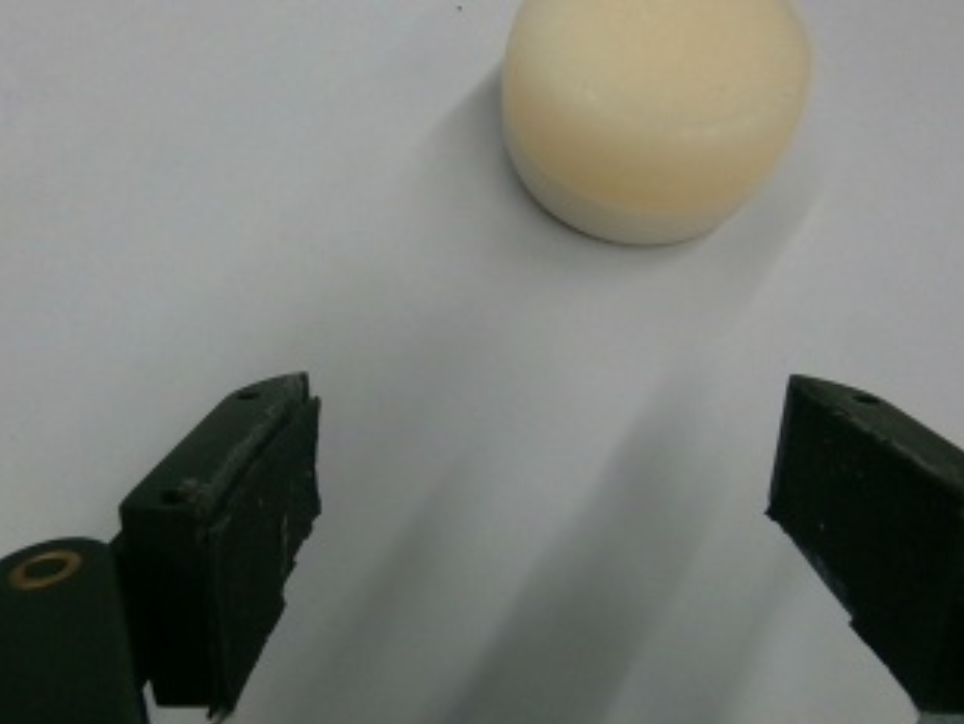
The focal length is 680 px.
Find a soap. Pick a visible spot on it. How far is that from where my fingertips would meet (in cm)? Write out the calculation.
Where the fingertips would meet: pixel (544, 419), depth ≈ 11.4 cm
Soap: pixel (656, 113), depth ≈ 13.2 cm
Ahead = object depth − fingertip depth = 13.2 − 11.4 = 1.8 cm
Right of the fingertips ≈ 2.4 cm
Down from the fingertips ≈ -5.9 cm
Total distance = √(ahead² + right² + down²) = √(1.8² + 2.4² + (-5.9)²) = 6.6 cm
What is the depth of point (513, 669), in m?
0.126
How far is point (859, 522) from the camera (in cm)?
8.1
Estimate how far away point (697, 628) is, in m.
0.130
